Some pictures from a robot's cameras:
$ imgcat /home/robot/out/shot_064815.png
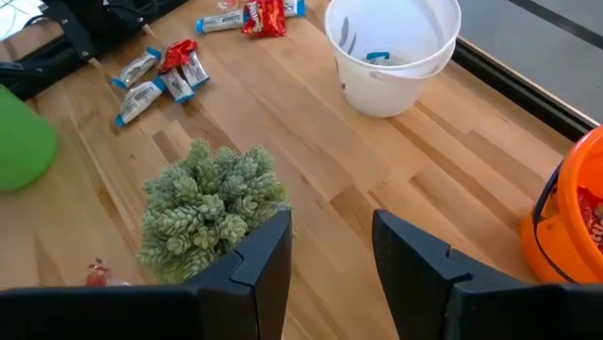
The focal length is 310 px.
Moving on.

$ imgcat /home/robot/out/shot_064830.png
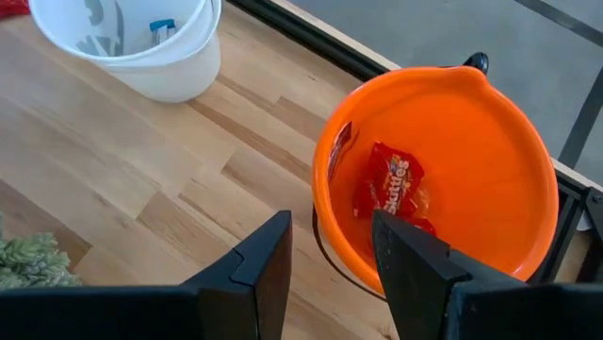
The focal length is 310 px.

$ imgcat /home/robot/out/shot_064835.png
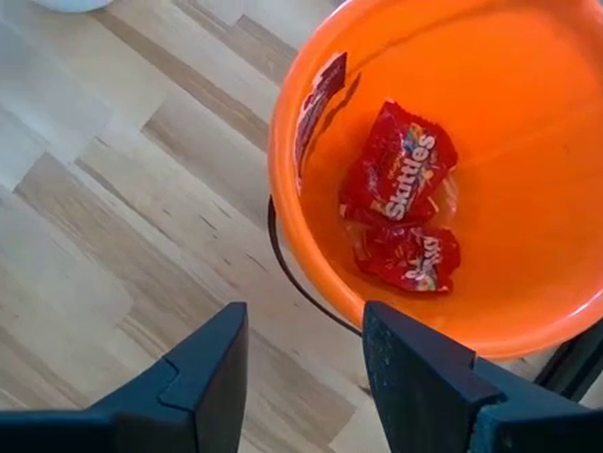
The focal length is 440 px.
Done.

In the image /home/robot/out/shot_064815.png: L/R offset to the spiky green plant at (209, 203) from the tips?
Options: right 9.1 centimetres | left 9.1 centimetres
left 9.1 centimetres

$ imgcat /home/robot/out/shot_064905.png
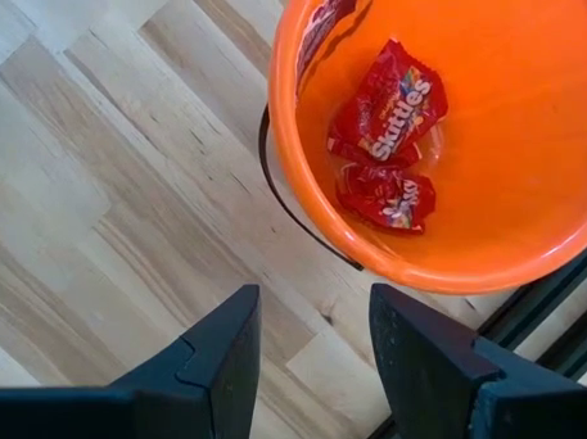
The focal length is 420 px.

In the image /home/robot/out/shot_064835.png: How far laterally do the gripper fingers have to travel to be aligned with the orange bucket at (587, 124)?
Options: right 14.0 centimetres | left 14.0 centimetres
right 14.0 centimetres

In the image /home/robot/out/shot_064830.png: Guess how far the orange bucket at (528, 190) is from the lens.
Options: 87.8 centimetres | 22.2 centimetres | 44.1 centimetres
22.2 centimetres

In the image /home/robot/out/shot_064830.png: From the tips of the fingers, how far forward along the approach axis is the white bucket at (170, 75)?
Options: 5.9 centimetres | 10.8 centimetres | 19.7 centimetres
19.7 centimetres

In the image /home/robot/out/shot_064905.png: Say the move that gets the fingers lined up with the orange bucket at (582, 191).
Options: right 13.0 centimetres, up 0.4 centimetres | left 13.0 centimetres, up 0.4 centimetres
right 13.0 centimetres, up 0.4 centimetres

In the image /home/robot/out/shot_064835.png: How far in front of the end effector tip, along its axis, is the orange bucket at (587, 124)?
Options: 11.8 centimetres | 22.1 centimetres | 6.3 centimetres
11.8 centimetres

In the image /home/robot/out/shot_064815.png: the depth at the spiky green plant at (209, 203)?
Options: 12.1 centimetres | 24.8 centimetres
24.8 centimetres

